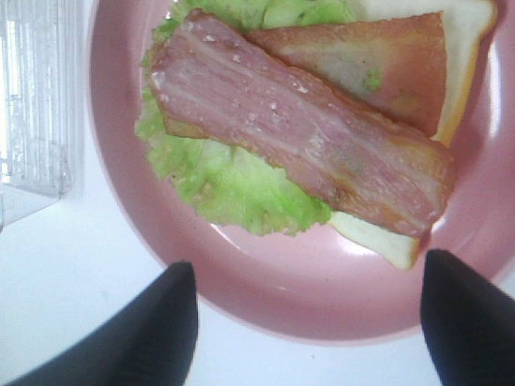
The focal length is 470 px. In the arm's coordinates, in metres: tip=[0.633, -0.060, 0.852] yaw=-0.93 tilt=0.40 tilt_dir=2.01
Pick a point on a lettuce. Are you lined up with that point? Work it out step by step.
Lettuce: pixel (232, 187)
Spot straight below the gripper: (364, 202)
Gap right in the image ≈ -0.064 m
Gap up in the image ≈ -0.005 m (as if seen from straight overhead; perspective puts the point's pixel above the landing spot)
Image right, in the arm's axes = (cos(yaw), sin(yaw)) = (cos(-0.93), sin(-0.93)) = (0.598, -0.802)
Image up, in the arm's axes = (-sin(yaw), cos(yaw)) = (0.802, 0.598)
Move = gap right × image right + gap up × image up = -0.064 × (0.598, -0.802) + (-0.005) × (0.802, 0.598) = (-0.042, 0.048) m
Target = tip + move = (0.633, -0.060) + (-0.042, 0.048) = (0.591, -0.012) m
Distance to move = √((-0.042)² + 0.048²) = 0.064 m
Lined up (within 0.02 m)? 0.064 ≥ 0.02, so no
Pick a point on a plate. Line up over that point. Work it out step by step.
Plate: pixel (313, 286)
Spot straight below the gripper: (364, 202)
Gap right in the image ≈ -0.027 m
Gap up in the image ≈ -0.055 m
Image right, in the arm's axes = (cos(yaw), sin(yaw)) = (cos(-0.93), sin(-0.93)) = (0.598, -0.802)
Image up, in the arm's axes = (-sin(yaw), cos(yaw)) = (0.802, 0.598)
Move = gap right × image right + gap up × image up = -0.027 × (0.598, -0.802) + (-0.055) × (0.802, 0.598) = (-0.060, -0.011) m
Target = tip + move = (0.633, -0.060) + (-0.060, -0.011) = (0.573, -0.071) m
Distance to move = √((-0.060)² + (-0.011)²) = 0.061 m
Lined up before moving (within 0.02 m)? 0.061 ≥ 0.02, so no
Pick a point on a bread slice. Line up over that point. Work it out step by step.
Bread slice: pixel (470, 12)
Spot straight below the gripper: (364, 202)
Gap right in the image ≈ 0.030 m
Gap up in the image ≈ 0.071 m
Image right, in the arm's axes = (cos(yaw), sin(yaw)) = (cos(-0.93), sin(-0.93)) = (0.598, -0.802)
Image up, in the arm's axes = (-sin(yaw), cos(yaw)) = (0.802, 0.598)
Move = gap right × image right + gap up × image up = 0.030 × (0.598, -0.802) + 0.071 × (0.802, 0.598) = (0.075, 0.018) m
Target = tip + move = (0.633, -0.060) + (0.075, 0.018) = (0.708, -0.042) m
Distance to move = √(0.075² + 0.018²) = 0.077 m
Lined up before moving (within 0.02 m)? 0.077 ≥ 0.02, so no
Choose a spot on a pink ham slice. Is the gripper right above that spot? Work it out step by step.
Pink ham slice: pixel (219, 89)
Spot straight below the gripper: (364, 202)
Gap right in the image ≈ -0.067 m
Gap up in the image ≈ 0.040 m
Image right, in the arm's axes = (cos(yaw), sin(yaw)) = (cos(-0.93), sin(-0.93)) = (0.598, -0.802)
Image up, in the arm's axes = (-sin(yaw), cos(yaw)) = (0.802, 0.598)
Move = gap right × image right + gap up × image up = -0.067 × (0.598, -0.802) + 0.040 × (0.802, 0.598) = (-0.008, 0.078) m
Target = tip + move = (0.633, -0.060) + (-0.008, 0.078) = (0.625, 0.018) m
Distance to move = √((-0.008)² + 0.078²) = 0.078 m
Lined up (within 0.02 m)? 0.078 ≥ 0.02, so no
